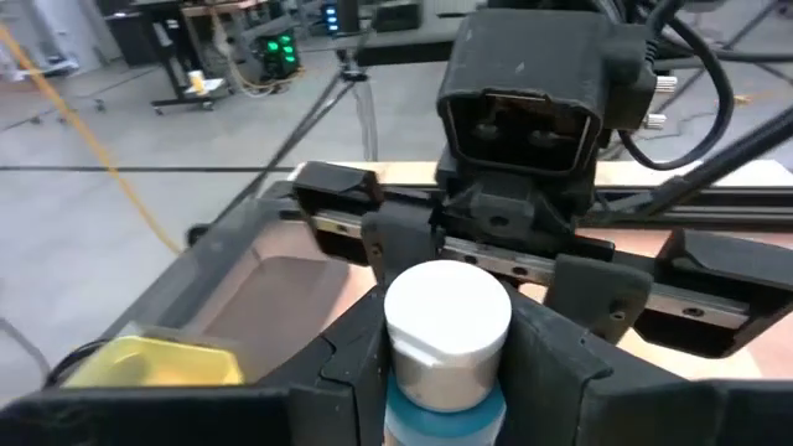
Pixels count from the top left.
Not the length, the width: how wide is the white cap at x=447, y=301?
0.9 in
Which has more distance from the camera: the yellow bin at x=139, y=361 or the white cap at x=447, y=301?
The yellow bin
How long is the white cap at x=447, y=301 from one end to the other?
1.3 in
